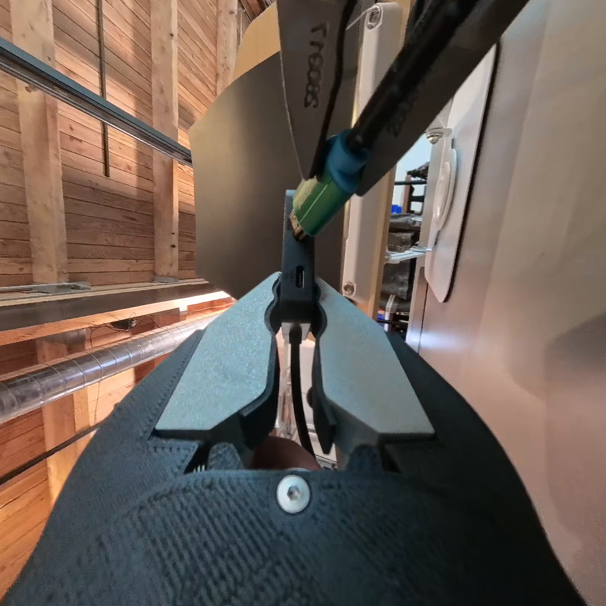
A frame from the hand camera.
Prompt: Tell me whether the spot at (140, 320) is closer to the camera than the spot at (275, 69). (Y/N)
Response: N.

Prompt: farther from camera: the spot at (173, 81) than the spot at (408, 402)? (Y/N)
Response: Y.

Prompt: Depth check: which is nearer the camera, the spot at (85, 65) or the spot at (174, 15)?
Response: spot at (85, 65)

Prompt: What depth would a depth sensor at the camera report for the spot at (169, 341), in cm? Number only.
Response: 256

